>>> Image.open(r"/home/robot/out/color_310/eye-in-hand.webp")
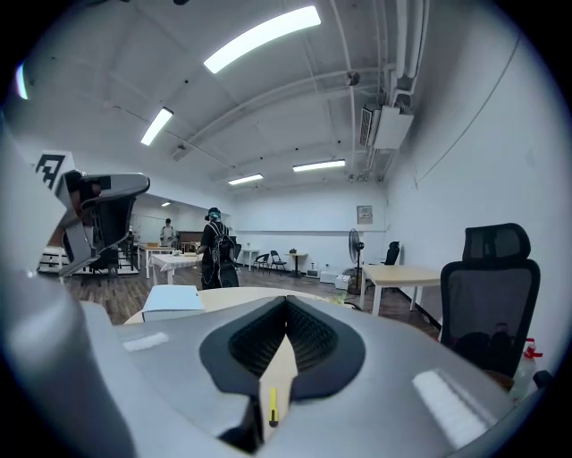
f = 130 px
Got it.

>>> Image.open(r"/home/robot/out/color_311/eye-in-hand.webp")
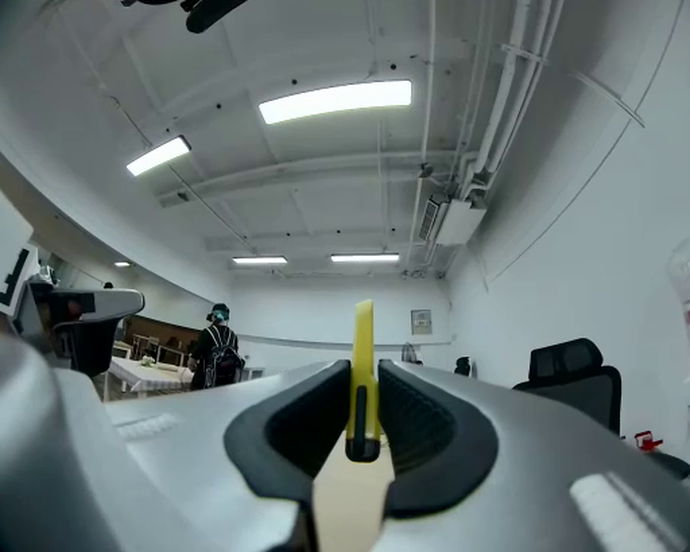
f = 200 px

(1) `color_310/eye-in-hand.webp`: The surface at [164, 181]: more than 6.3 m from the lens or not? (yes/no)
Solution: No.
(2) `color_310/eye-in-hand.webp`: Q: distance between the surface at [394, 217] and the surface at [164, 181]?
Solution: 6.59 m.
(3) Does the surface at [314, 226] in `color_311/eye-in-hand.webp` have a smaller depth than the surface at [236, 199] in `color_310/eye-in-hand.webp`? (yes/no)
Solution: Yes.
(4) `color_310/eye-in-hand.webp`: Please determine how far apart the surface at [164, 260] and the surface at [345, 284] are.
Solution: 3.82 m.
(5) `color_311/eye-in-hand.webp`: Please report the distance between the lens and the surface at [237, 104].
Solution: 1.86 m.
